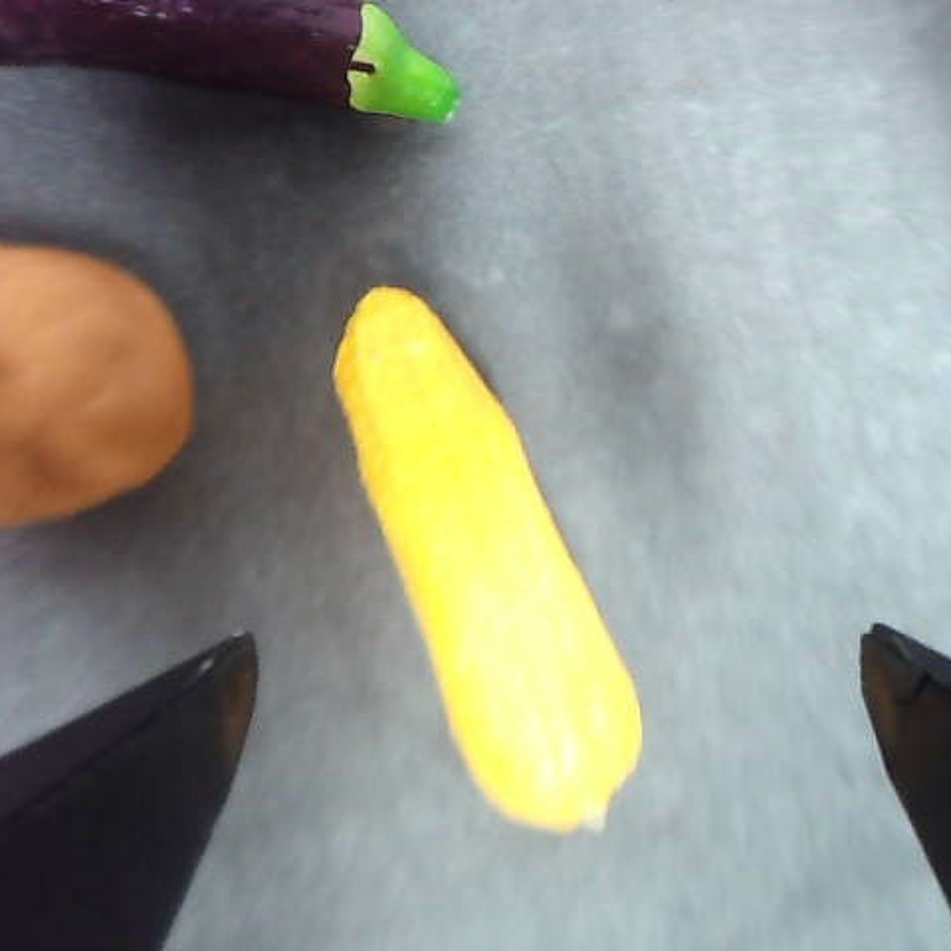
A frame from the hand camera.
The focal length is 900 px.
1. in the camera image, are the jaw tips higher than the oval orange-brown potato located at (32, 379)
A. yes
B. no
B. no
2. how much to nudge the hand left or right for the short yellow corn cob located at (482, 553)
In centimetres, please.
1.8 centimetres left.
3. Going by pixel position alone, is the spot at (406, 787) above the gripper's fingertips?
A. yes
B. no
B. no
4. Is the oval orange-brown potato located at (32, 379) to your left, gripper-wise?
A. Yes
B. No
A. Yes
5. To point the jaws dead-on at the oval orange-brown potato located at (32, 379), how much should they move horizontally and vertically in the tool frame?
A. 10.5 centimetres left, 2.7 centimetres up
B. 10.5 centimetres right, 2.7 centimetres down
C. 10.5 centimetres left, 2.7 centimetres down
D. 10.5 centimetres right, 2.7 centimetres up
A. 10.5 centimetres left, 2.7 centimetres up
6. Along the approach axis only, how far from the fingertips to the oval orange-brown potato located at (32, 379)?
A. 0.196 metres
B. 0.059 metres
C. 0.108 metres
B. 0.059 metres
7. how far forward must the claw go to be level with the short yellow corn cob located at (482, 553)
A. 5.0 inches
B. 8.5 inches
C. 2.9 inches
C. 2.9 inches
